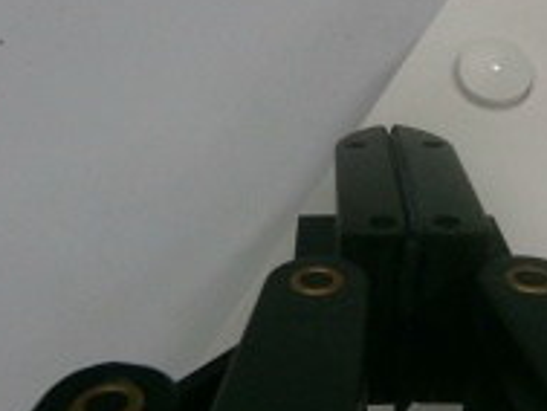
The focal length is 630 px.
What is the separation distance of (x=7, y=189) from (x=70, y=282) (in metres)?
0.031

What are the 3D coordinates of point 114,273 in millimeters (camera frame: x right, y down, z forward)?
(-36, 16, 149)

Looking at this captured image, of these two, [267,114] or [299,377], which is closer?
[299,377]

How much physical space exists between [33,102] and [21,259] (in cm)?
4.4

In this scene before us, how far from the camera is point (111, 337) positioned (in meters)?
0.143

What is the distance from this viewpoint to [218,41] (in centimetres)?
17.2

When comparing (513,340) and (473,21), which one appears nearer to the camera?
(513,340)

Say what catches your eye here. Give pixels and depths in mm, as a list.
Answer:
- round button [499, 70]: 119 mm

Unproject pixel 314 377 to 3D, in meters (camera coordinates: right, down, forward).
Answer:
(0.004, 0.017, 0.061)

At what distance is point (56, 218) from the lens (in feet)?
0.517

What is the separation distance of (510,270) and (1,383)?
11.5 centimetres

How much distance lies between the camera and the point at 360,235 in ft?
0.265

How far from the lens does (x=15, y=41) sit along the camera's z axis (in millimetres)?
182

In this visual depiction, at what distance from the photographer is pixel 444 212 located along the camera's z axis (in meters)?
0.083

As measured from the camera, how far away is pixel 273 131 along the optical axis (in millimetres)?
158

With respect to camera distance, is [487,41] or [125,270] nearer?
[487,41]

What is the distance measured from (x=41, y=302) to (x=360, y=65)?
0.096m

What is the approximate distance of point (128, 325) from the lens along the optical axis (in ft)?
0.472
